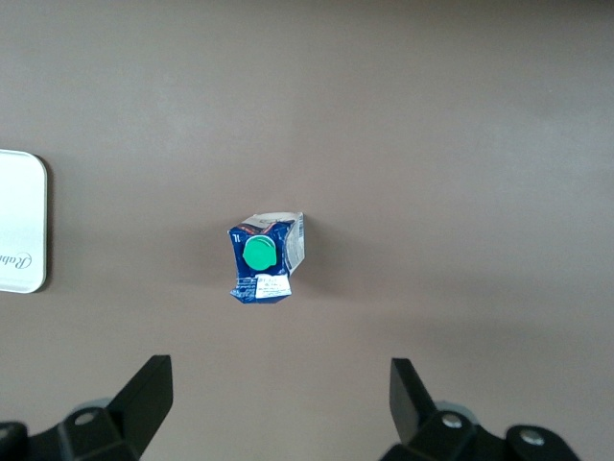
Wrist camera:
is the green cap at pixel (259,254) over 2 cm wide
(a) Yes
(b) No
a

